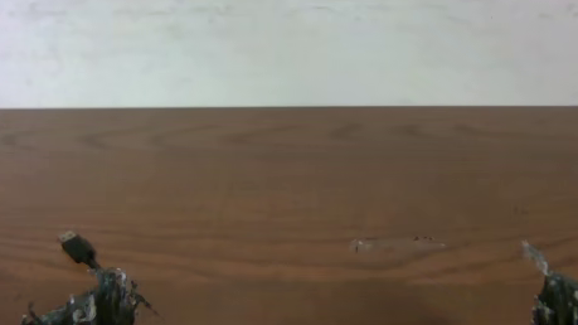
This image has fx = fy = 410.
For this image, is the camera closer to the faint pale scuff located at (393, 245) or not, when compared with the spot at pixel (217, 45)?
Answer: yes
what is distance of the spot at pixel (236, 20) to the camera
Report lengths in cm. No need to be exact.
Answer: 57
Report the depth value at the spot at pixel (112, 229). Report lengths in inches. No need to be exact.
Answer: 16
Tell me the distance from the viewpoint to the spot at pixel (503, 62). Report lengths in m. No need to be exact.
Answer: 0.56
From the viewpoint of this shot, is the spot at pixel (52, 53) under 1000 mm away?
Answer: yes
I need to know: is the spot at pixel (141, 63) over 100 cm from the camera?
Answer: no
